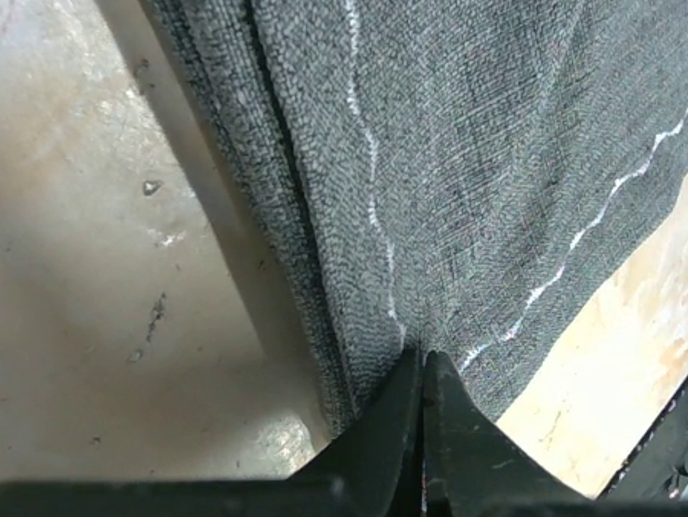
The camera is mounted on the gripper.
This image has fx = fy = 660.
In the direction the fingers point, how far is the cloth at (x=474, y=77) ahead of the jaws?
Estimated 30 mm.
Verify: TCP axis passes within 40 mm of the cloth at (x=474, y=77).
no
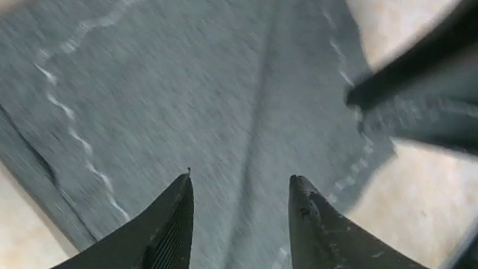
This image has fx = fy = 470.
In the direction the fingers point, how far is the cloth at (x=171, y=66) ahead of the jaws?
Estimated 107 mm.
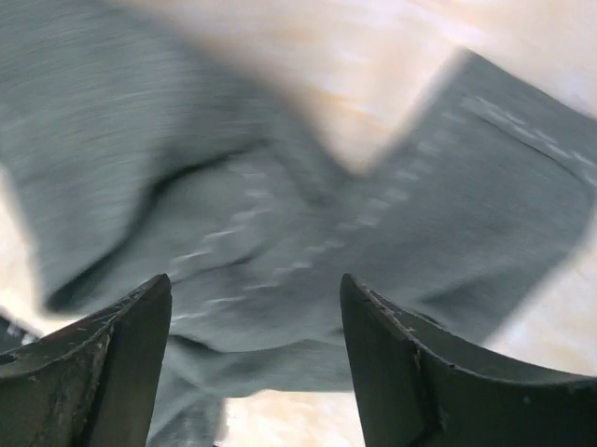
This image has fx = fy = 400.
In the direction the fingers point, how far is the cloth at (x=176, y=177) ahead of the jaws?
Estimated 120 mm.
